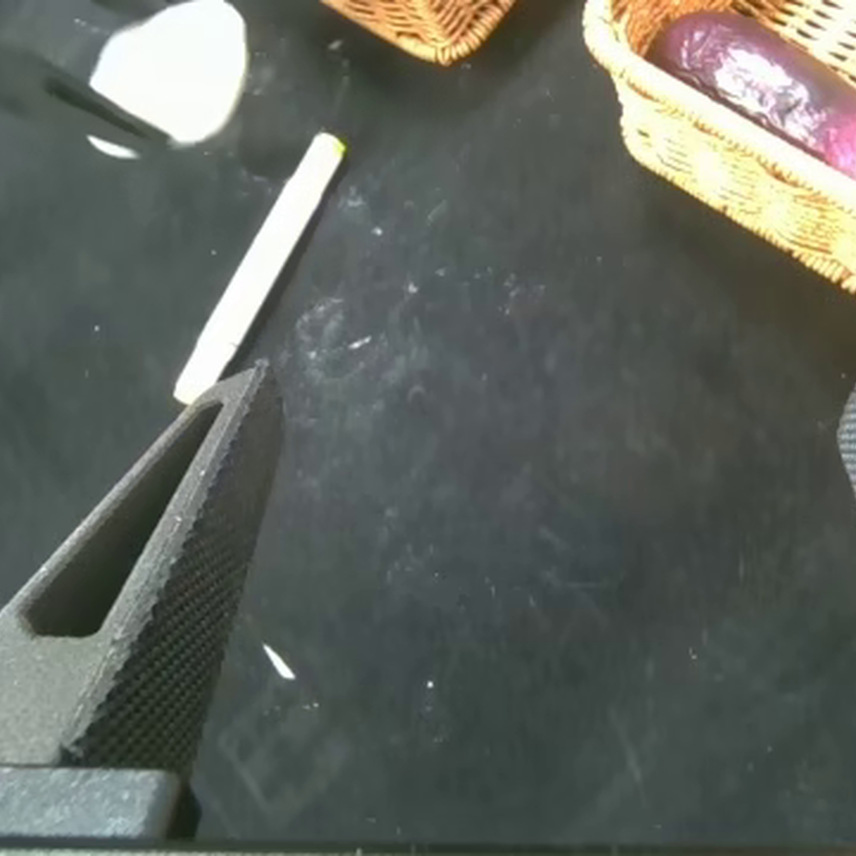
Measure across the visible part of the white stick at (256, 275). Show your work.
Actual size ≈ 15.5 cm
Edges: (184, 403), (334, 138)
Size in pixels = √((334 − 184)² + (403 − 138)²) = 305 px
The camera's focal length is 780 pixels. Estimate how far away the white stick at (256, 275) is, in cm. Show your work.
Distance from the camera = focal length × actual size / size in pixels = 780 × 15.5 / 305 = 39.6 cm
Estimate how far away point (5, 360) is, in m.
0.454
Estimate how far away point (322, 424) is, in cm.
36.4
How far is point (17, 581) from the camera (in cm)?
40.8
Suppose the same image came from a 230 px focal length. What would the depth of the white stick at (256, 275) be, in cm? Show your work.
Distance from the camera = focal length × actual size / size in pixels = 230 × 15.5 / 305 = 11.7 cm
